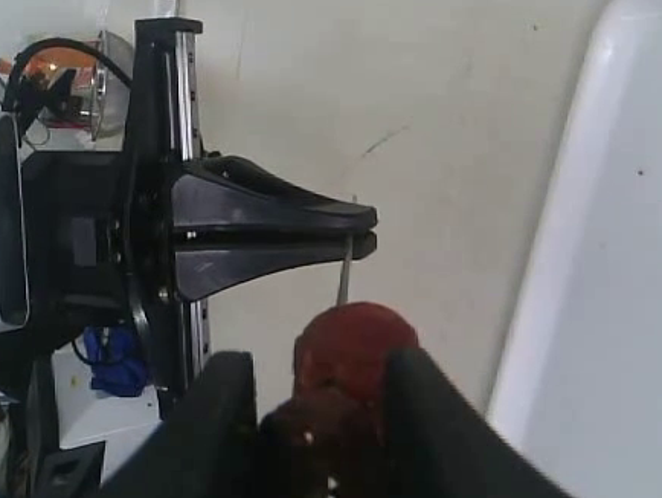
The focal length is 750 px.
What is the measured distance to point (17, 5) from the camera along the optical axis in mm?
1699

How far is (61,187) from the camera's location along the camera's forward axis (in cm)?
23.4

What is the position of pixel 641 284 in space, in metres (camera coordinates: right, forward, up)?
(0.123, 0.304, -0.014)

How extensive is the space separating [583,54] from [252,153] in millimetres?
457

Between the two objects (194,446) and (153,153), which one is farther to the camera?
(153,153)

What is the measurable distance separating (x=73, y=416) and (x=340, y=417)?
1434mm

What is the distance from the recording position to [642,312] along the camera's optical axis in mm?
303

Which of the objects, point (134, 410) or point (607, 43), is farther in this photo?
point (134, 410)

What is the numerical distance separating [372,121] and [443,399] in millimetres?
438

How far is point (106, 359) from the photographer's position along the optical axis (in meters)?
1.347

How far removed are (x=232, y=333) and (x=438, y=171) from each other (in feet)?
1.275

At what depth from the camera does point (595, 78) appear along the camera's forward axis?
32.4 centimetres

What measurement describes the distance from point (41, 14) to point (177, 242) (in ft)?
5.650

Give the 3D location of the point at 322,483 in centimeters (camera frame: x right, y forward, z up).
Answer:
(-0.1, 11.0, -3.3)

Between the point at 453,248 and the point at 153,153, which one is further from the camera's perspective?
the point at 453,248

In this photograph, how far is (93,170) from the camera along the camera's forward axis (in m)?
0.230

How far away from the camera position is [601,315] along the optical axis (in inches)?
12.69

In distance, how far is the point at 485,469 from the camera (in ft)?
0.275

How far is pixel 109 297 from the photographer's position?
23.4 centimetres

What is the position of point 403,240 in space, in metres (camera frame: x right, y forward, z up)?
(0.046, 0.475, 0.005)

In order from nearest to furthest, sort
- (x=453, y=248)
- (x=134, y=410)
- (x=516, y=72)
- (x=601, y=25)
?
(x=601, y=25) → (x=516, y=72) → (x=453, y=248) → (x=134, y=410)

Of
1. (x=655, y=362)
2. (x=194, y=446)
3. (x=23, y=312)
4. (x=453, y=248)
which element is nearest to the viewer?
(x=194, y=446)

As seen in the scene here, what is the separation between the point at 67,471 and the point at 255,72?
100.5cm
